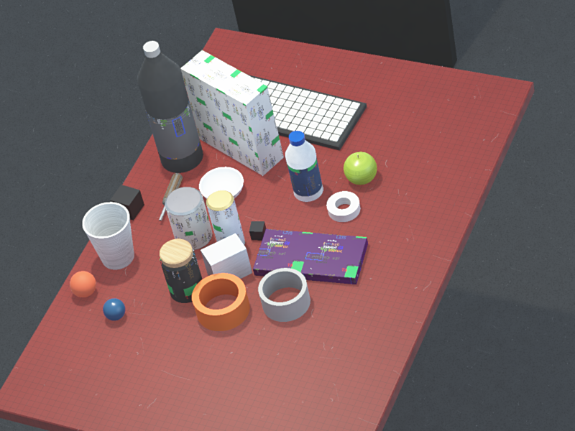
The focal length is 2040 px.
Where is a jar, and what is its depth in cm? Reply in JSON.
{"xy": [180, 269], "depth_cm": 381.3}
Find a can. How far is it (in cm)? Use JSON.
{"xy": [224, 215], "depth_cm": 387.0}
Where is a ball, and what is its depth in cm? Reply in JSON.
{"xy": [83, 284], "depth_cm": 390.3}
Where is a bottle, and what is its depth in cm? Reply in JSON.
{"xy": [169, 111], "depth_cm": 399.7}
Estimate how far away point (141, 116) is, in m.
5.531
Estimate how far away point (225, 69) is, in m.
4.009
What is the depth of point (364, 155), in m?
3.995
